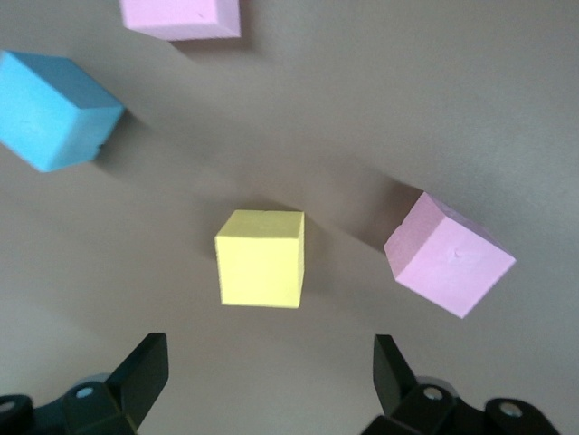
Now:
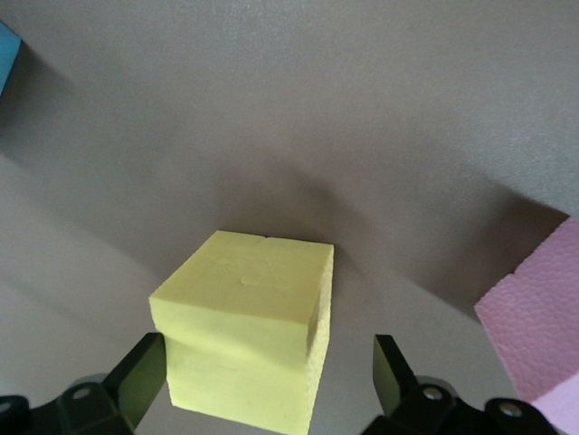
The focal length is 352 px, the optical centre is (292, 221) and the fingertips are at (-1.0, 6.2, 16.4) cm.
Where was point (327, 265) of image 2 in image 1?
[300, 223]
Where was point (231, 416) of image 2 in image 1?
[257, 302]
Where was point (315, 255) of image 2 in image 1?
[295, 215]
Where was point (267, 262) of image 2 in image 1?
[270, 220]
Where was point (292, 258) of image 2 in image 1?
[283, 218]
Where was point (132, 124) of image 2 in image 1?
[186, 150]
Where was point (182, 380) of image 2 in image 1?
[231, 282]
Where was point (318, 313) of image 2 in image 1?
[300, 240]
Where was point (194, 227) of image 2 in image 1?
[222, 208]
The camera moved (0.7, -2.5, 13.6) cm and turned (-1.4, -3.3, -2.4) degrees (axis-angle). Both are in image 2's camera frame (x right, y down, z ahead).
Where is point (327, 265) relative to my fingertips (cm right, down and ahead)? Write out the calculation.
Same point in image 1: (300, 223)
Lens distortion: small
Without the rotation = (300, 223) rotated by (1.4, 3.3, 2.4) degrees = (320, 215)
Disparity in y = 215 - 265 = -50 px
Pixels from centre = 215 - 221 = -6 px
Depth = (focal length * move down - pixels from centre * move ahead) / disparity = (352 * (-2.5) - (-6) * 13.6) / (-50) = (-880 - (-81.6)) / (-50) = -798.4 / (-50) = 16.0 cm
Right of the camera = (x - centre x) * depth / focal length = (327 - 292) * 16.0 / 352 = 1.6 cm
Down from the camera = (y - centre y) * depth / focal length = (265 - 221) * 16.0 / 352 = 2.0 cm
From the fingertips = (right, down, depth) - fingertips = (1.6, 2.0, 16.0) - (-1.0, 6.2, 16.4) = (2.6, -4.2, -0.4) cm
Would closing now pinch that exact spot? no
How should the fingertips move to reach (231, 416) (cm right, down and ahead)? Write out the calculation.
Same point in image 1: (257, 302)
Lens distortion: small
Without the rotation = (257, 302) rotated by (1.4, 3.3, 2.4) degrees = (274, 292)
Disparity in y = 292 - 416 = -124 px
Pixels from centre = 292 - 221 = 71 px
Depth = (focal length * move down - pixels from centre * move ahead) / disparity = (352 * (-2.5) - 71 * 13.6) / (-124) = (-880 - 965.6) / (-124) = -1845.6 / (-124) = 14.9 cm
Right of the camera = (x - centre x) * depth / focal length = (231 - 292) * 14.9 / 352 = -2.6 cm
Down from the camera = (y - centre y) * depth / focal length = (416 - 221) * 14.9 / 352 = 8.3 cm
From the fingertips = (right, down, depth) - fingertips = (-2.6, 8.3, 14.9) - (-1.0, 6.2, 16.4) = (-1.6, 2.1, -1.5) cm
Would closing now pinch that exact spot? no
